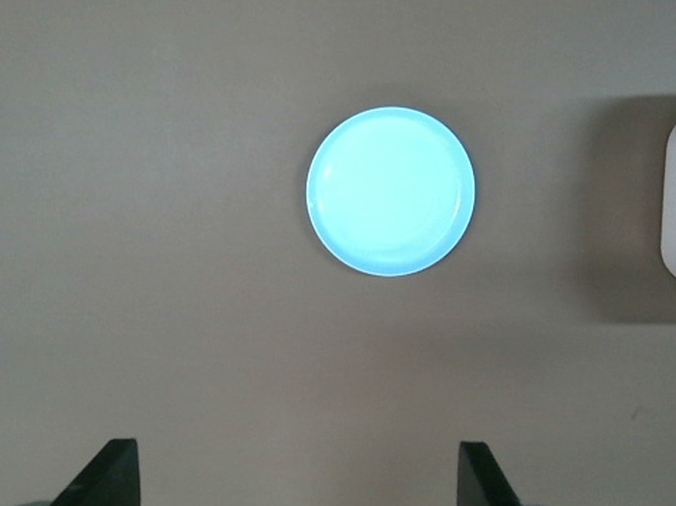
**Question:** camera to point column 431, row 319 distance pls
Use metres.
**Answer:** Approximately 0.636 meters

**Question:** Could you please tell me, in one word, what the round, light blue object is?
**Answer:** Plate

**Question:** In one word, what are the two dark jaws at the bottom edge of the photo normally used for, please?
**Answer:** Gripping

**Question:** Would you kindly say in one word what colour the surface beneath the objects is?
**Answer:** Grey

**Question:** What depth does the camera see the empty blue plate @ column 389, row 192 at? Use metres.
**Answer:** Approximately 0.616 meters

**Question:** Is point column 164, row 66 less than 1 meter away from where the picture was taken? (yes/no)
**Answer:** Yes

